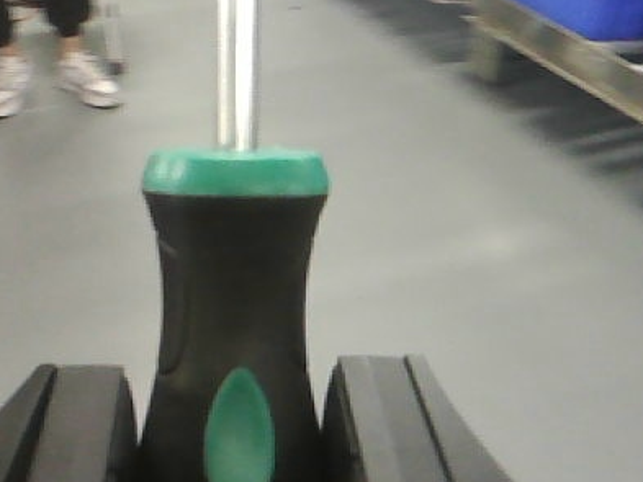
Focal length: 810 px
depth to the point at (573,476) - 143.7 centimetres
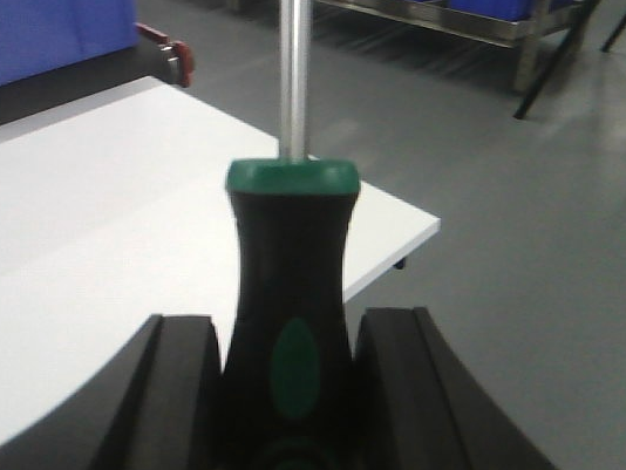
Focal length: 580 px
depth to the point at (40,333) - 60.4 centimetres
